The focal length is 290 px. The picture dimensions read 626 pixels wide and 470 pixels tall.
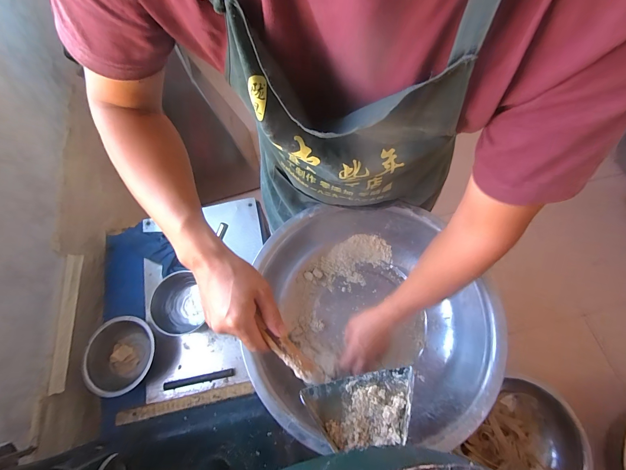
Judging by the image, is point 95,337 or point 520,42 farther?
point 95,337

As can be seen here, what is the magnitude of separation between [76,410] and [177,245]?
2.394ft

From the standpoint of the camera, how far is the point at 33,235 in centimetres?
73.6

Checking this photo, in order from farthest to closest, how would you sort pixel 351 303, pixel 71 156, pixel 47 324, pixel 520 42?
pixel 71 156
pixel 47 324
pixel 351 303
pixel 520 42

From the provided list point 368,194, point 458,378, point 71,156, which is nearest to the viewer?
point 368,194

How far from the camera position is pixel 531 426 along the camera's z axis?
109.1cm

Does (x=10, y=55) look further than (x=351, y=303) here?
Yes

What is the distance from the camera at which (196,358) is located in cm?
79.9

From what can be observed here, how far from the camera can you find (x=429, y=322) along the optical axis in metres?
0.610

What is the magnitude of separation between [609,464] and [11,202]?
2011mm

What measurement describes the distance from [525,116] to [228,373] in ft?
2.673

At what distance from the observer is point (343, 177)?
14.63 inches

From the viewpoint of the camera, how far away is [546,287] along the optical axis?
145.1 cm

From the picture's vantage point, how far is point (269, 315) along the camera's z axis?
344 millimetres

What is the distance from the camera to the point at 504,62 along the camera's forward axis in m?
0.204

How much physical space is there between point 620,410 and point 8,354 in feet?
6.347

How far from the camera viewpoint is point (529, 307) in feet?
4.730

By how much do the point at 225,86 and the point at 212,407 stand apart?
1243 mm

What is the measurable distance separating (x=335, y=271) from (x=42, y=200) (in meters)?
0.798

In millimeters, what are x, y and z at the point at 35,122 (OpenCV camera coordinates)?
(-771, -311, 812)

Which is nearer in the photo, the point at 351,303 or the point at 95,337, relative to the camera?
the point at 351,303

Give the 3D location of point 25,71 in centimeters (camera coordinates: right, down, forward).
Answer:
(-79.7, -45.3, 81.0)

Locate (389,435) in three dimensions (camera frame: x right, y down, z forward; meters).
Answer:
(0.109, 0.285, 0.414)
